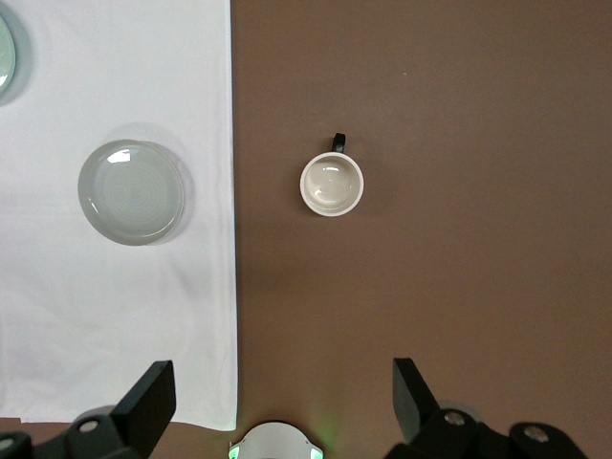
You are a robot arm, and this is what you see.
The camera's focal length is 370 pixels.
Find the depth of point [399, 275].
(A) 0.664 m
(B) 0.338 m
A
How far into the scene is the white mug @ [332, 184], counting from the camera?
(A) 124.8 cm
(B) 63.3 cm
B
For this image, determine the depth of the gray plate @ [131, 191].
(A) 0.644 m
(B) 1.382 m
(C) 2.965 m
A
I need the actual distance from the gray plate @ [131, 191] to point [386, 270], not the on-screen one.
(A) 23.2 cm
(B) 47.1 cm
B
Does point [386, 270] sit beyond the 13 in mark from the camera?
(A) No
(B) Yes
B
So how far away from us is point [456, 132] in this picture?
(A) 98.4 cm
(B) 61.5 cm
B
